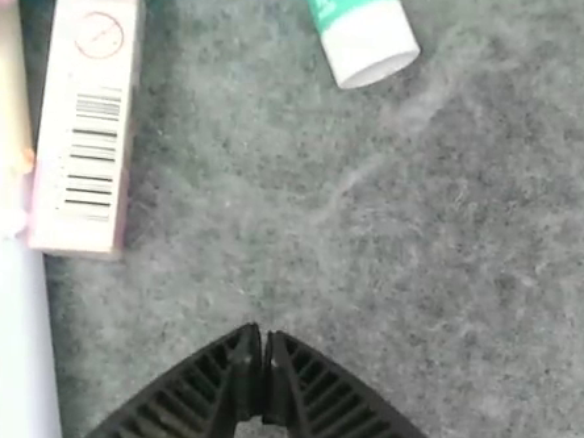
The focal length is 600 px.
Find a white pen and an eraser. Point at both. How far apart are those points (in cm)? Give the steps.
White pen: pixel (8, 330), depth ≈ 13.5 cm
Eraser: pixel (87, 133), depth ≈ 14.1 cm
Gap across the image ≈ 4.8 cm
Depth gap = 14.1 − 13.5 = 0.6 cm
Distance = √(gap across the image² + depth gap²) = √(4.8² + 0.6²) = 4.8 cm
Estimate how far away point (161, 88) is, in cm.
15.3
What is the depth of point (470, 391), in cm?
15.7
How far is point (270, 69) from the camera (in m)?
0.157
